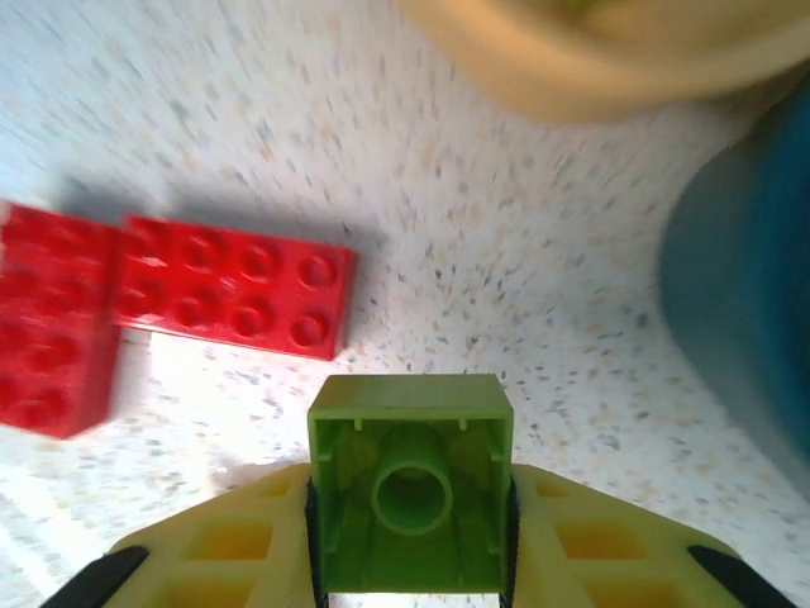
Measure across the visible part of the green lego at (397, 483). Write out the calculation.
True size: about 3.1 cm
Opposite edges: (314, 483), (509, 483)
Size in the image = 509 - 314 = 195 px
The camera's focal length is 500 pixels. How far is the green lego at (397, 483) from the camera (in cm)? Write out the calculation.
Depth = focal length * true size / size in the image = 500 * 3.1 / 195 = 7.9 cm
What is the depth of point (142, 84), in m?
0.152
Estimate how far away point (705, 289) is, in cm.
10.8
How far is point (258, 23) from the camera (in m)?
0.149
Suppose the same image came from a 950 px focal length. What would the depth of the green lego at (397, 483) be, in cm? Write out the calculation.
Depth = focal length * true size / size in the image = 950 * 3.1 / 195 = 15.1 cm
